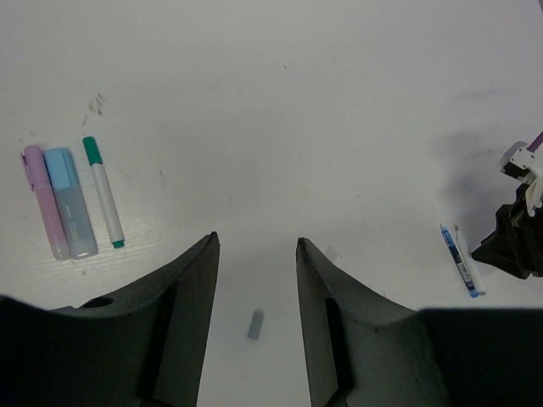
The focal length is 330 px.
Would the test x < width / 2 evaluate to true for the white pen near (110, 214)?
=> yes
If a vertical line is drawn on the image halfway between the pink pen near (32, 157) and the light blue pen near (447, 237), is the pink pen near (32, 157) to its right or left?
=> left
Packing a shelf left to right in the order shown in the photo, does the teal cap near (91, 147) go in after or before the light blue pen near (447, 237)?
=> before
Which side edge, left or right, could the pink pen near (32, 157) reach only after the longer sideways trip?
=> right
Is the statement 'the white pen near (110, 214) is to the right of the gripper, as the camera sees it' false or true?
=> false
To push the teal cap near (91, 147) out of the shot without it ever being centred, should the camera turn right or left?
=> right
